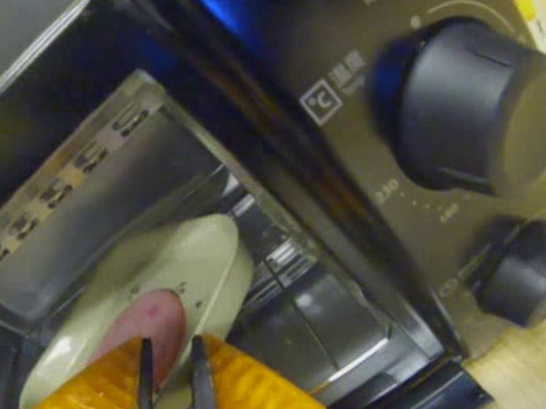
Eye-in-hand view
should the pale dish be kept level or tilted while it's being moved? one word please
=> level
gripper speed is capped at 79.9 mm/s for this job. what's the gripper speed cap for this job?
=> the gripper speed is capped at 79.9 mm/s.
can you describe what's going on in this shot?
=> a gripper with orange, ridged fingers is reaching toward the open front of a small dark oven. a pale oval dish with a pinkish item on it is by the wire rack, and the control panel with its knobs is on the right. a bit of light wood surface shows in the lower right corner.
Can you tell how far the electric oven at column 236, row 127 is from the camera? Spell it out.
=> three inches
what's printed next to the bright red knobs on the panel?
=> the knobs are black, not red
